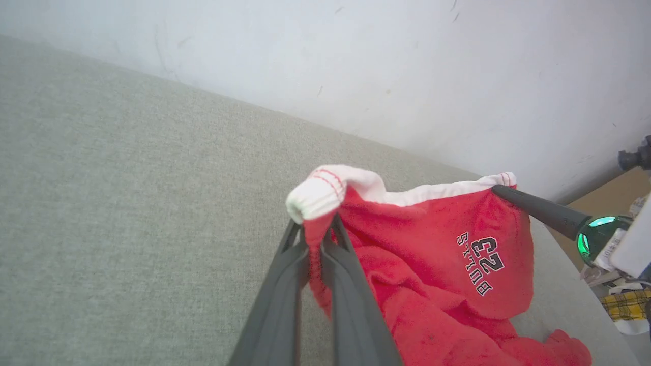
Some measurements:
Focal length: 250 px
### camera to pixel (71, 194) distance pls
~156 millimeters

### camera to pixel (484, 28) distance pls
~409 millimeters

### camera to pixel (427, 52) distance pls
~432 millimeters

### camera to pixel (492, 84) distance pls
~499 millimeters

### camera to pixel (422, 133) distance pls
~584 millimeters

### camera to pixel (81, 31) distance pls
~342 millimeters

### what is distance between pixel (422, 133) and pixel (269, 205)
~478 millimeters

